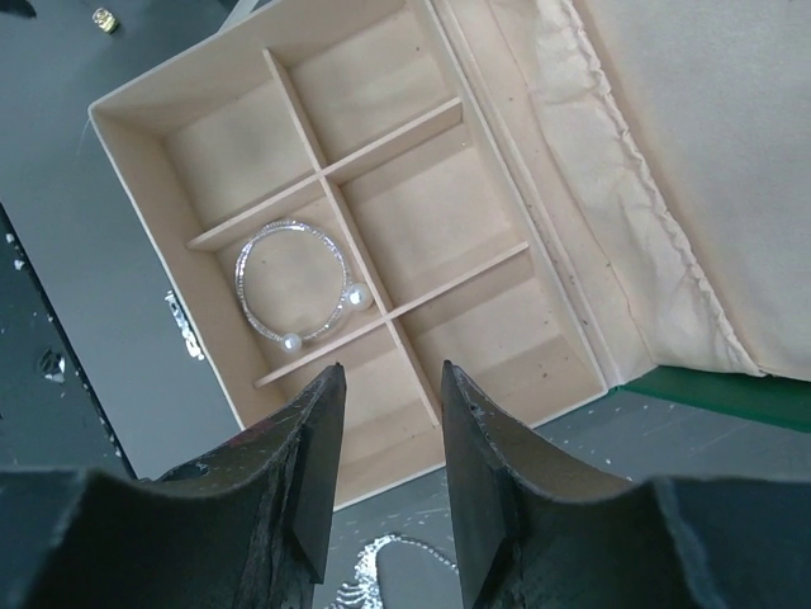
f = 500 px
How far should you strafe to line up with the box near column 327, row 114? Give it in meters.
For the box near column 327, row 114: 0.039 m left.
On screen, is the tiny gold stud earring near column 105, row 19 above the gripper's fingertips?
Yes.
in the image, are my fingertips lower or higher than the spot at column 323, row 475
The fingertips are higher in the image.
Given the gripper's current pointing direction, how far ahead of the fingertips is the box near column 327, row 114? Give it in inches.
Approximately 7.1 in.
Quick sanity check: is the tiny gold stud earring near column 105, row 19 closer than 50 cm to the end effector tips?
Yes
